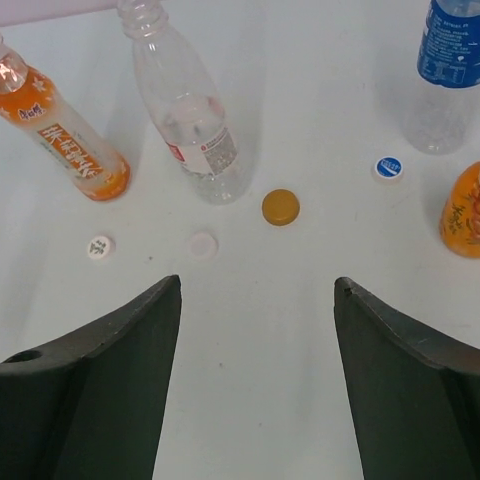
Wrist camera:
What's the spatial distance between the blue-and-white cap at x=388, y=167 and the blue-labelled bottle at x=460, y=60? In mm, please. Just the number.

122

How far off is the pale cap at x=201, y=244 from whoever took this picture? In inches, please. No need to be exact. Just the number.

17

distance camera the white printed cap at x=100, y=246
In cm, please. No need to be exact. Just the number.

45

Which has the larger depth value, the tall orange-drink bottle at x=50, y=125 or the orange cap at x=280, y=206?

orange cap

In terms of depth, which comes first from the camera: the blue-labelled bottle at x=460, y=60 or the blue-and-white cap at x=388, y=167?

blue-labelled bottle

